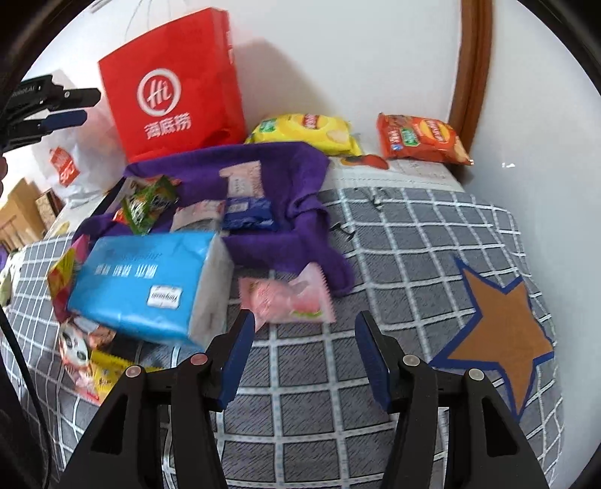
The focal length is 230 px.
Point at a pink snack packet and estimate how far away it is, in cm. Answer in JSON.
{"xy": [301, 299], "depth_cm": 17.1}
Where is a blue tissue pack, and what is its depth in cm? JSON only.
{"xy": [157, 287], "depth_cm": 13.5}
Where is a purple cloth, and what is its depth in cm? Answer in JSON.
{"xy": [293, 169], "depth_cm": 30.4}
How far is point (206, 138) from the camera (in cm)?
31.6
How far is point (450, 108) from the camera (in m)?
0.38
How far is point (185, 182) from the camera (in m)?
0.32
